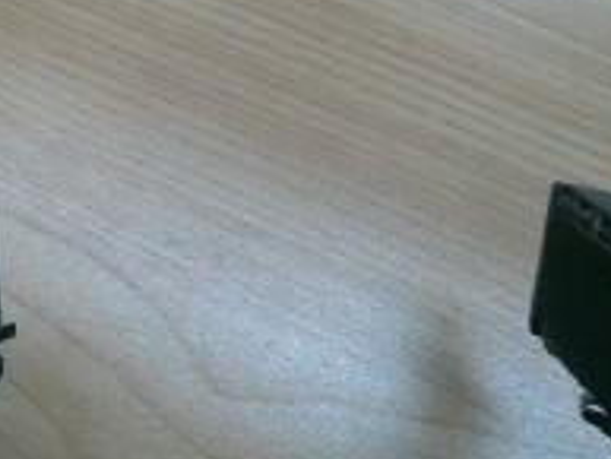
Please report the distance between the lens and point [466, 273].
a) 13 cm
b) 8 cm
c) 4 cm
a

Distance of point [321, 359] from the lens?
a) 7 cm
b) 13 cm
b

Estimate how far from the lens point [603, 375] is.
a) 2 cm
b) 5 cm
c) 3 cm
d) 9 cm
d

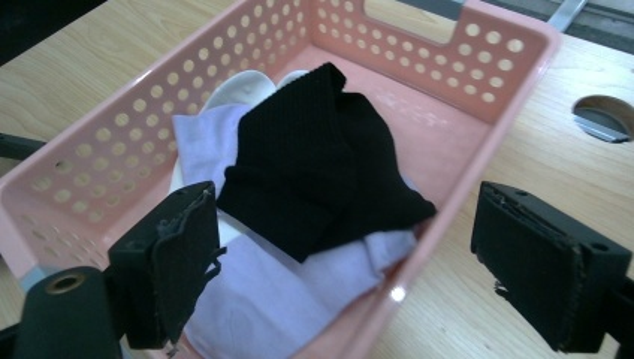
Please report the distance between the lens and point [242, 277].
a) 22 cm
b) 11 cm
a

Distance of point [438, 304] from the lens?
a) 21 cm
b) 30 cm
a

Estimate how far from the lens point [126, 74] is.
a) 8 cm
b) 17 cm
c) 34 cm
c

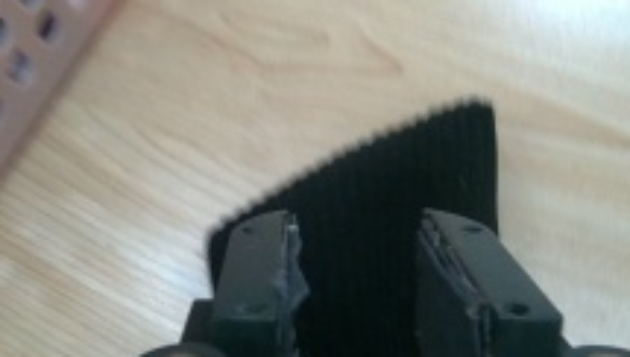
Please report the distance between the lens and point [528, 332].
a) 7 cm
b) 12 cm
a

Distance of point [95, 232] from the lens?
a) 39 cm
b) 86 cm
c) 18 cm
d) 188 cm
c

Estimate how far from the lens point [534, 16] is.
a) 31 cm
b) 21 cm
b

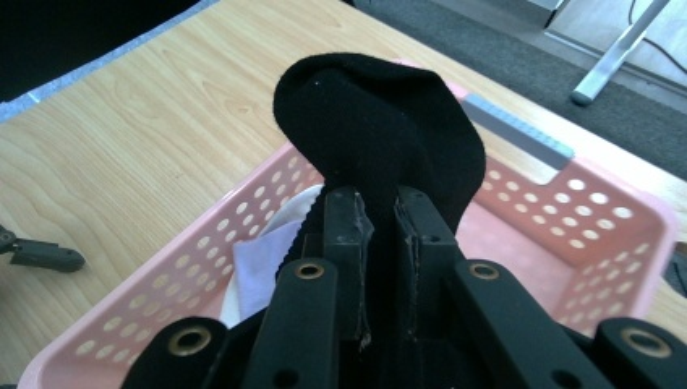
Please report the distance between the lens and point [668, 297].
a) 50 cm
b) 95 cm
c) 26 cm
d) 181 cm
c

Distance of point [72, 245] from the lens?
a) 57 cm
b) 6 cm
c) 13 cm
d) 28 cm
d

Estimate how far from the lens point [485, 292] is.
a) 6 cm
b) 10 cm
c) 4 cm
a

